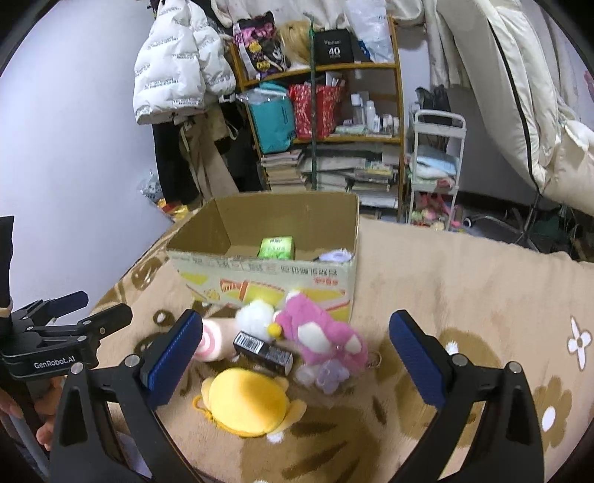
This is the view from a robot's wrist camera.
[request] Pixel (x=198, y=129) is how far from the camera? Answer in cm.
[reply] ~92.4 cm.
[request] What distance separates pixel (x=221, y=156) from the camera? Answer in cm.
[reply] ~103.7 cm.
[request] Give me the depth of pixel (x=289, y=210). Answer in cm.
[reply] ~35.8 cm.
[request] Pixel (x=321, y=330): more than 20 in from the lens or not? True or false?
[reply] False.
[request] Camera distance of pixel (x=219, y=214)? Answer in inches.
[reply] ~15.5 in.
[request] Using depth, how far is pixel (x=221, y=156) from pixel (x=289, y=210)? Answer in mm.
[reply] ~861 mm.
